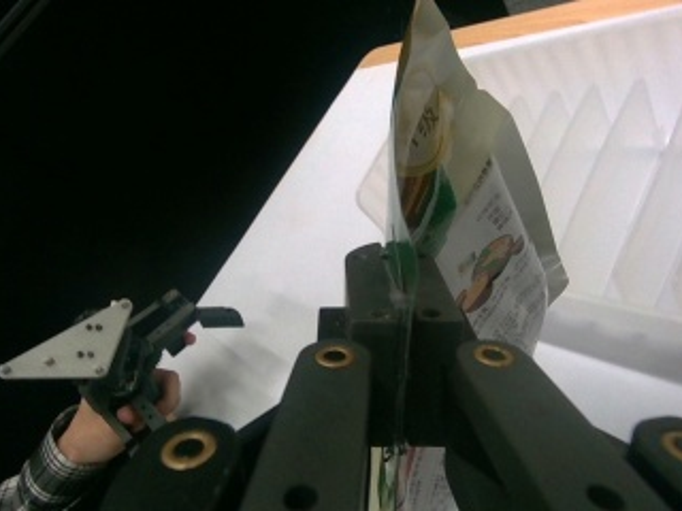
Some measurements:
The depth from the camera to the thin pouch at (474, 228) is 0.117 meters.
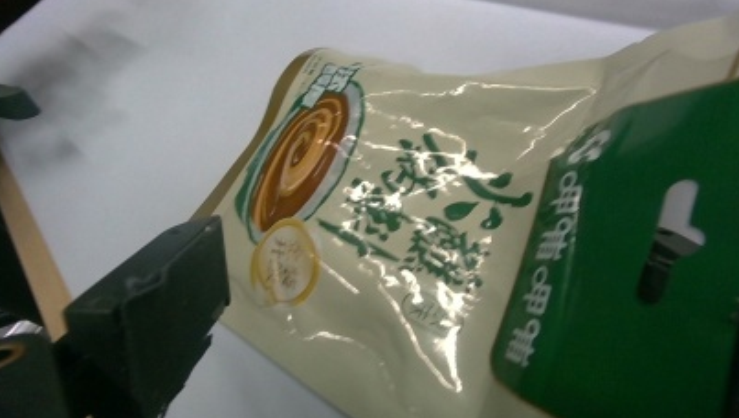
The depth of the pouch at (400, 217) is 0.129 meters.
